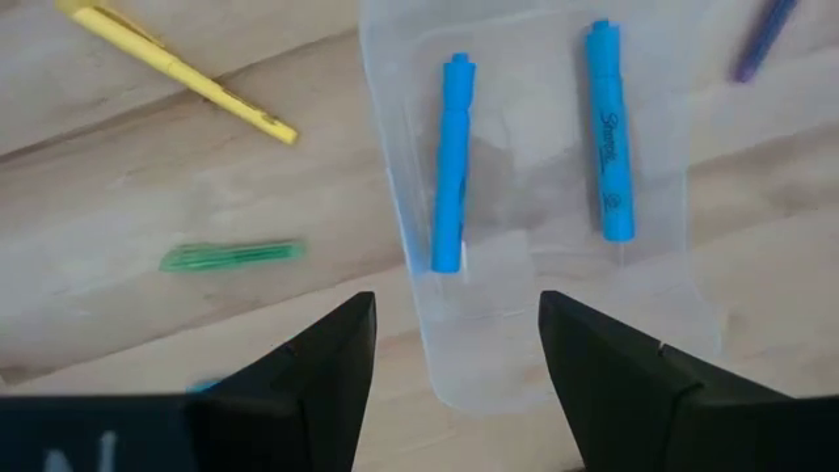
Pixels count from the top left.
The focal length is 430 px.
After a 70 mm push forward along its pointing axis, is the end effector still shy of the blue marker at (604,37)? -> Yes
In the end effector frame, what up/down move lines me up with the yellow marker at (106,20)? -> 89 mm up
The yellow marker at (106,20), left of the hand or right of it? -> Left
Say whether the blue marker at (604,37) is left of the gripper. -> No
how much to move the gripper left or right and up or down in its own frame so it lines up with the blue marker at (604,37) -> 83 mm right, 80 mm up
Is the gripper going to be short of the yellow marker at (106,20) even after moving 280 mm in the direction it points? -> No
